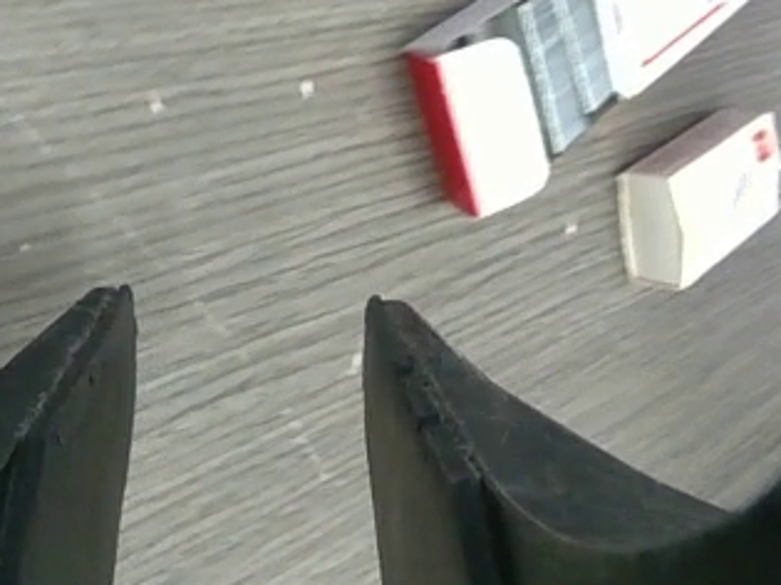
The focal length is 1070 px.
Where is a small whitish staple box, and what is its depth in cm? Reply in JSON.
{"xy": [705, 184], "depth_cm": 27.3}
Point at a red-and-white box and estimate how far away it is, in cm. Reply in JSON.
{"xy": [573, 35], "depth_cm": 23.5}
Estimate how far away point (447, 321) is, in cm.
23.4
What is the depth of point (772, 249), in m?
0.340
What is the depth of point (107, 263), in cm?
17.6
